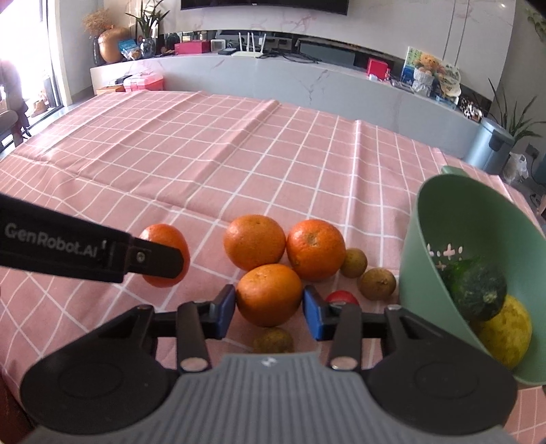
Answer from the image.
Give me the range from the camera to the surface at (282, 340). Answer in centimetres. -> 13.5 centimetres
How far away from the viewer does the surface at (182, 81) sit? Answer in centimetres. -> 161.9 centimetres
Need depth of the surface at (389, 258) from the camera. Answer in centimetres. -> 21.8 centimetres
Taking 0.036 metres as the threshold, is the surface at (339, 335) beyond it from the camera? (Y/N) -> Y
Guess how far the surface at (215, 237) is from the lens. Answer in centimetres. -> 22.1 centimetres
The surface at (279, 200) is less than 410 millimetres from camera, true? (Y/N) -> Y
